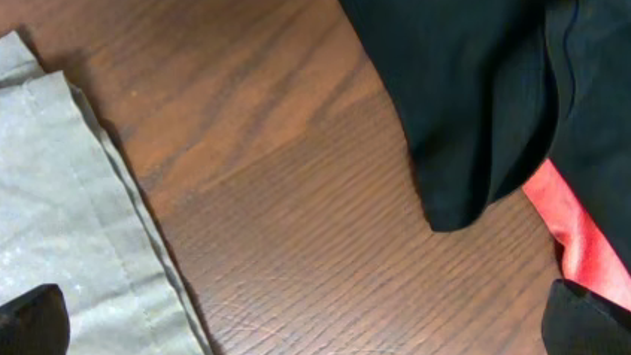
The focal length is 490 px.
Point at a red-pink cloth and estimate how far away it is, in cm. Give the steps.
Pixel: (592, 267)
Opposite edges: (562, 269), (606, 241)
Apparent size = √((606 - 562)² + (269 - 241)²) = 52 px
True size ≈ 2.7 cm
Depth = focal length × true size / apparent size = 490 × 2.7 / 52 = 25.4 cm
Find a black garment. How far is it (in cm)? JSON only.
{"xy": [563, 3], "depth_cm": 23.6}
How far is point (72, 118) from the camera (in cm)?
23.6
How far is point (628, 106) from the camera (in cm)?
26.0
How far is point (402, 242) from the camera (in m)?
0.248
